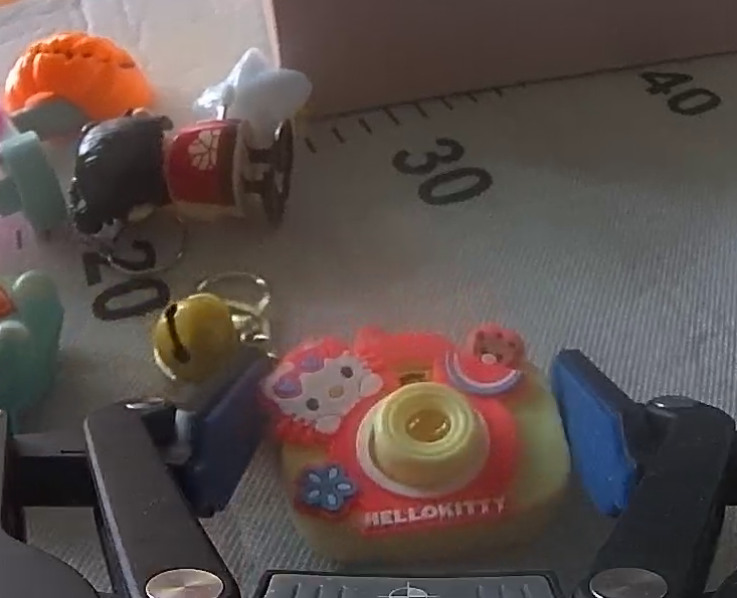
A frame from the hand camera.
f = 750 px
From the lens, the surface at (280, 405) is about 5.6 inches away.
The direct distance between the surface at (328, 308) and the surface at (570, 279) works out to 2.5 inches.
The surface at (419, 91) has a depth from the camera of 9.9 inches.
